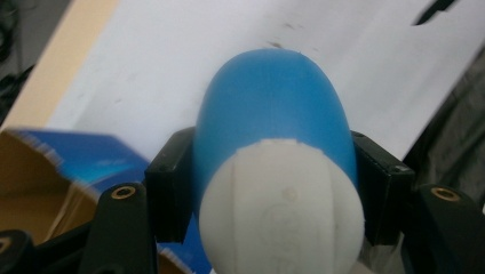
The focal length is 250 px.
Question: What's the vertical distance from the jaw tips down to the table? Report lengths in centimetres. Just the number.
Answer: 25.7

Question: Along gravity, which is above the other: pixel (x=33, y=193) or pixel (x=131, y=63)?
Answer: pixel (x=33, y=193)

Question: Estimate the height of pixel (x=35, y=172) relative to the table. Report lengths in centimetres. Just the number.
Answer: 9.5

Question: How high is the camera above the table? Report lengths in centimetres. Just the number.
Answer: 37.0

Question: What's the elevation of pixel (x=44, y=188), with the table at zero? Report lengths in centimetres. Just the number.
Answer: 7.2

